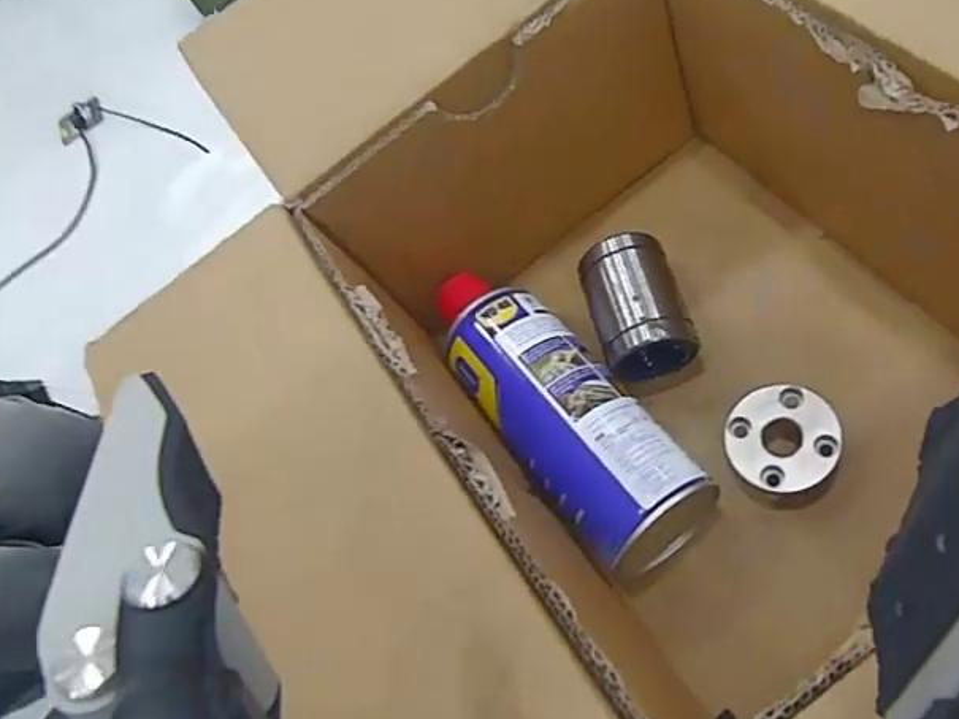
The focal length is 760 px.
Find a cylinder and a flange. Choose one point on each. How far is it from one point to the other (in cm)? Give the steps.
Cylinder: at (639, 309), depth ≈ 40.8 cm
Flange: at (782, 445), depth ≈ 39.8 cm
Gap in the image plane ≈ 10.4 cm
Depth gap = 40.8 - 39.8 = 1.0 cm
Total distance = √(gap in the image plane² + depth gap²) = √(10.4² + 1.0²) = 10.4 cm
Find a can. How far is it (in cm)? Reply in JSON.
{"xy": [568, 425], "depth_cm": 36.8}
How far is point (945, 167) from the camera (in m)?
0.308
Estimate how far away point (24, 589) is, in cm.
71.2
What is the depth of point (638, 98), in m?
0.445
